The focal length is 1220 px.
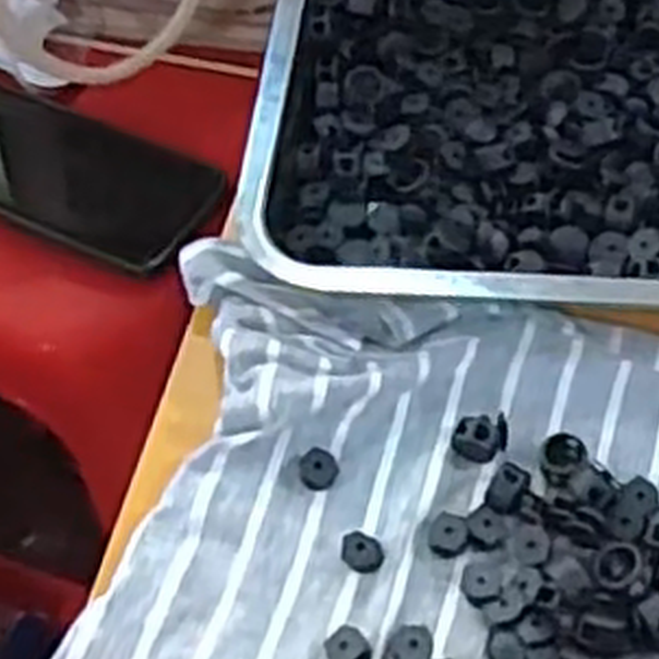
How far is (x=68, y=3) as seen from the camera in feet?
2.257

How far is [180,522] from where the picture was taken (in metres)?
0.436

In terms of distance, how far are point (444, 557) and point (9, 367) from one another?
295 mm

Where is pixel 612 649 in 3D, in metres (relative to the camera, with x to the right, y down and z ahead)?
(0.092, 0.103, 0.396)

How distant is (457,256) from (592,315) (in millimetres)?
58

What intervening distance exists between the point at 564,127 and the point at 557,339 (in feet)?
0.315

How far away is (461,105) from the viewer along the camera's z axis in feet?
1.726

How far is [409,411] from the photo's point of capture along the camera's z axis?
0.459 metres

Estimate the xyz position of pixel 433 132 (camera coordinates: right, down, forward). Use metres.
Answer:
(0.044, -0.084, 0.512)

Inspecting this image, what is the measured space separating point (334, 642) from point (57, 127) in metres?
0.439

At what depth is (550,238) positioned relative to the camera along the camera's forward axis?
1.549ft

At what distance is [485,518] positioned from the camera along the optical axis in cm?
42.5

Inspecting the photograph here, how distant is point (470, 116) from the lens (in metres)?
0.522

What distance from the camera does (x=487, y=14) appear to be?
0.557 metres

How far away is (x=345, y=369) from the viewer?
0.455 meters

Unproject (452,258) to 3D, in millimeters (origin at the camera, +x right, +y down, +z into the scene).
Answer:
(48, -28, 469)
